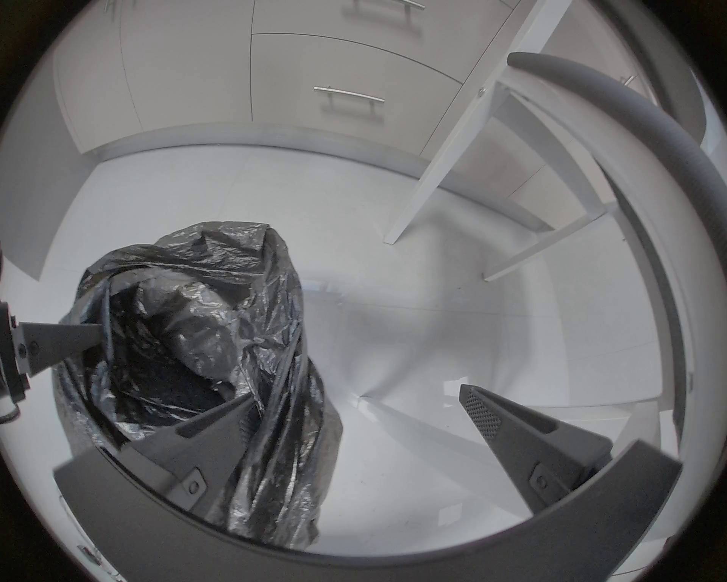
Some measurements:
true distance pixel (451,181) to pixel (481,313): 45 cm
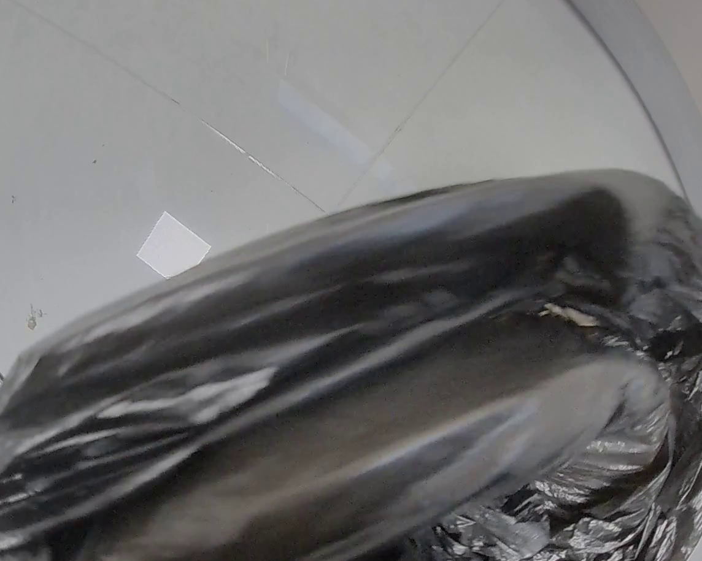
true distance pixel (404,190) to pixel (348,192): 6 cm
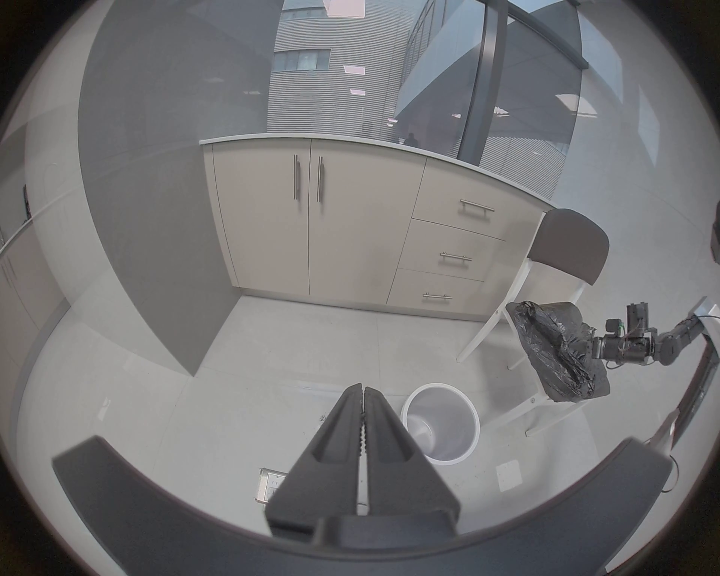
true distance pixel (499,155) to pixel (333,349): 149 cm
